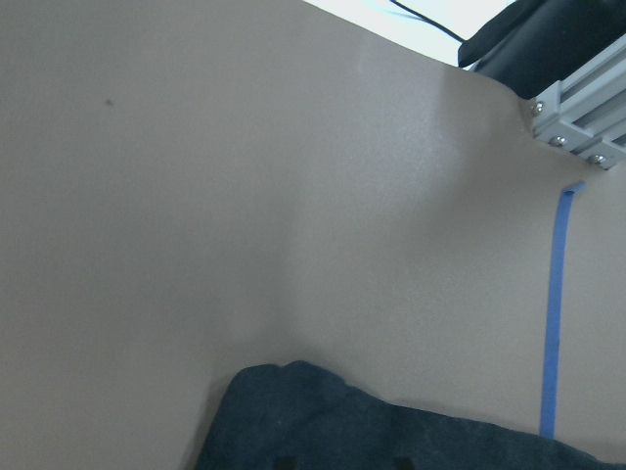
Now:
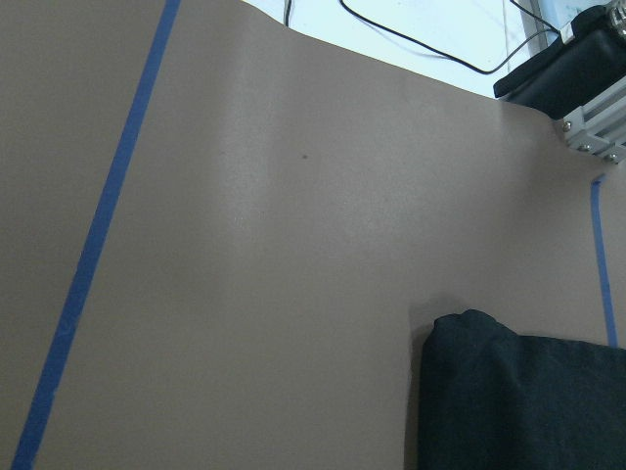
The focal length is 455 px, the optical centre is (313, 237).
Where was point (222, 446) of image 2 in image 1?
out of view
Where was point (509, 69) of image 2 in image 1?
hidden
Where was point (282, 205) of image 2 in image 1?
[50, 170]
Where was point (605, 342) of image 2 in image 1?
[535, 428]
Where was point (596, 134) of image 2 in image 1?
[574, 122]
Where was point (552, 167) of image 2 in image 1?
[506, 165]
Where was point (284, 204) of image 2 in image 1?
[54, 169]
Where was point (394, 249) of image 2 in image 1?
[222, 254]
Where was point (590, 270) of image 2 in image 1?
[534, 317]
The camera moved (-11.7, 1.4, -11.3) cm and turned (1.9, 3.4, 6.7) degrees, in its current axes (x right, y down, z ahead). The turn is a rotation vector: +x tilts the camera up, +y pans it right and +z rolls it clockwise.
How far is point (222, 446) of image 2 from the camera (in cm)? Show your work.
Same point in image 1: out of view, so can't triangulate
Estimated depth ~ 25.7 cm
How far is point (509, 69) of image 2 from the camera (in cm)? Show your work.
Same point in image 1: hidden, so can't triangulate
Estimated depth ~ 61.4 cm
